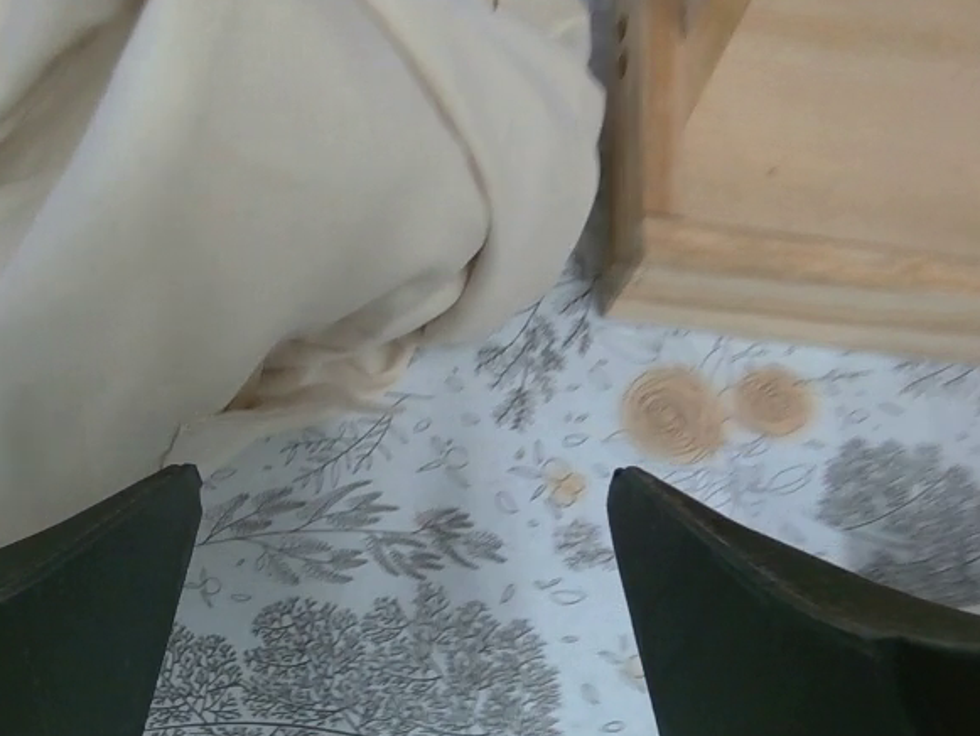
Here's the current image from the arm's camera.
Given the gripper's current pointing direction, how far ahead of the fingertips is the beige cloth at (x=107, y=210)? Depth-wise, along the approach, the beige cloth at (x=107, y=210) lies in front of the fingers by 2.4 cm.
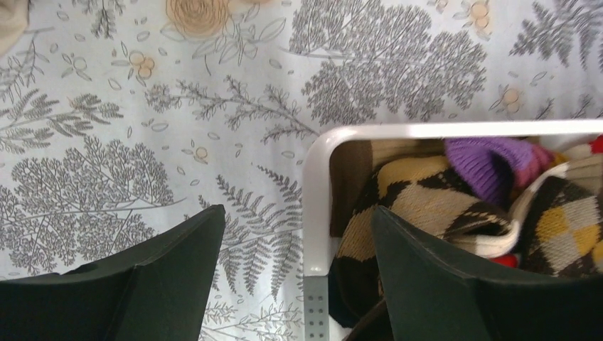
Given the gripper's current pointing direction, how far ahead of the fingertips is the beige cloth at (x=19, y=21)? Depth-wise, along the approach, the beige cloth at (x=19, y=21) lies in front of the fingers by 10.9 cm.
